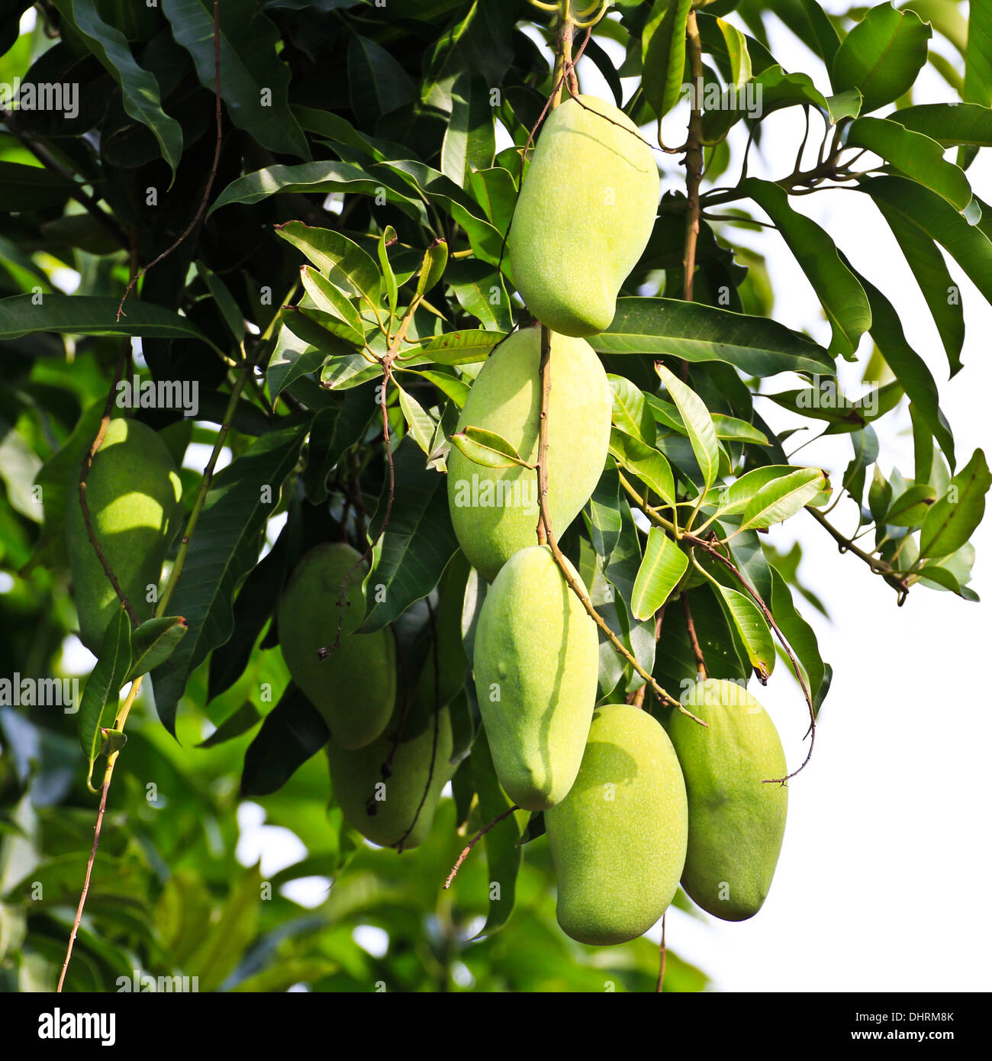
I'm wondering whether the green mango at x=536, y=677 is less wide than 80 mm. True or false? true
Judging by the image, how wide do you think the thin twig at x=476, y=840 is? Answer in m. 0.003
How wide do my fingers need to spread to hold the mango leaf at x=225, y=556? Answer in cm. 4.4
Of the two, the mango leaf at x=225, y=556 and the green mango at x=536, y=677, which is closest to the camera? green mango
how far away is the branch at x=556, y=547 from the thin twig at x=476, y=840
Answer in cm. 16.1
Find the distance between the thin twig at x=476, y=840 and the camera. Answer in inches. 33.9
